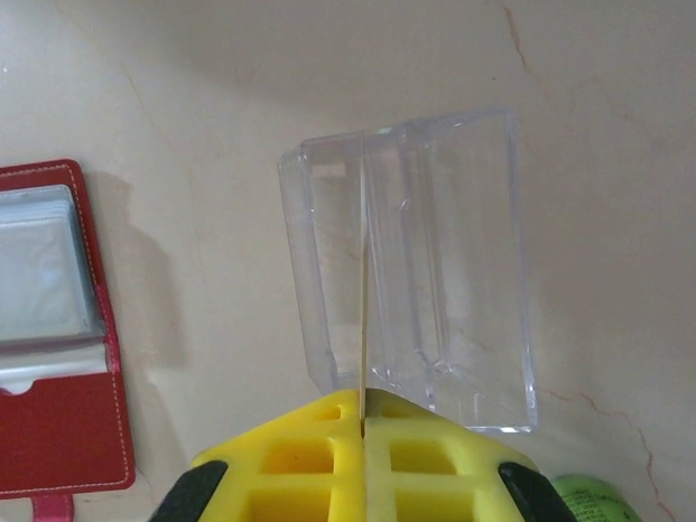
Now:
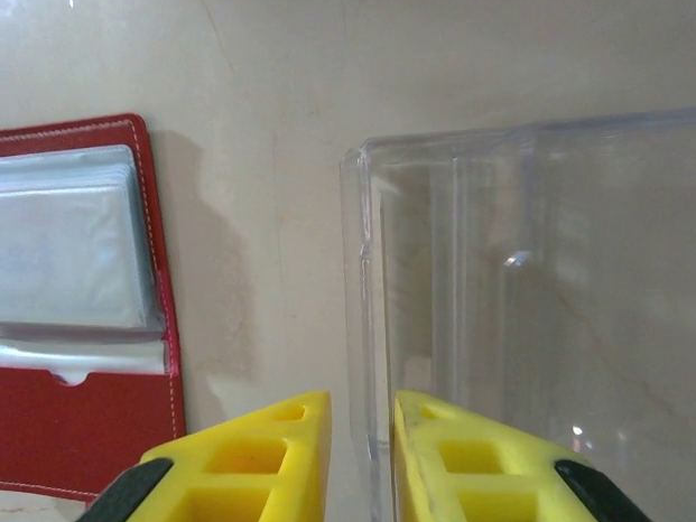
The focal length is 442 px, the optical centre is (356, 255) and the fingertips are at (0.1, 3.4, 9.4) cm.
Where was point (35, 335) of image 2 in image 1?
out of view
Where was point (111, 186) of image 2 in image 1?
[54, 218]
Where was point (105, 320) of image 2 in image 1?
[52, 331]
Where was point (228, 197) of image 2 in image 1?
[155, 222]
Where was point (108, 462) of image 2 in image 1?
[54, 457]
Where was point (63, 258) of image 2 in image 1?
[8, 282]
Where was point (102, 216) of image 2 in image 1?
[47, 244]
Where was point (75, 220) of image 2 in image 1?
[20, 248]
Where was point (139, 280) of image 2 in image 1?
[83, 294]
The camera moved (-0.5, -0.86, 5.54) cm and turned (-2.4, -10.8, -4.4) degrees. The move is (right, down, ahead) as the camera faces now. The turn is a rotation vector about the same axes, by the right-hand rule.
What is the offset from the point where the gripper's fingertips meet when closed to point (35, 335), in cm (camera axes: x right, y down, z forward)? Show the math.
Same point in image 1: out of view, so can't triangulate
Estimated depth ≈ 18.3 cm
Right of the camera ≈ -13.5 cm
Down from the camera ≈ 3.4 cm
From the fingertips = (right, down, depth) - fingertips = (-13.5, 3.4, 18.3) - (0.1, 3.4, 9.4) = (-13.6, 0.0, 8.9) cm
Between the fingers? no
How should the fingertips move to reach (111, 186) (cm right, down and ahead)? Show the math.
Same point in image 1: (54, 218)
Lens distortion: small
With the camera's turn undone = (54, 218) rotated by (2.4, 10.8, 4.4) degrees = (166, 186)
Disparity in x = 166 - 111 = 55 px
Pixels from centre = 166 - 356 = -190 px
Depth = (focal length · move right - pixels from centre · move ahead) / disparity = (442 · (-0.5) - (-190) · 5.54) / 55 = (-221 - (-1052.6)) / 55 = 831.6 / 55 = 15.1 cm
Right of the camera = (x - centre x) · depth / focal length = (111 - 356) · 15.1 / 442 = -8.4 cm
Down from the camera = (y - centre y) · depth / focal length = (186 - 255) · 15.1 / 442 = -2.4 cm
From the fingertips = (right, down, depth) - fingertips = (-8.4, -2.4, 15.1) - (0.1, 3.4, 9.4) = (-8.5, -5.8, 5.7) cm
Between the fingers? no
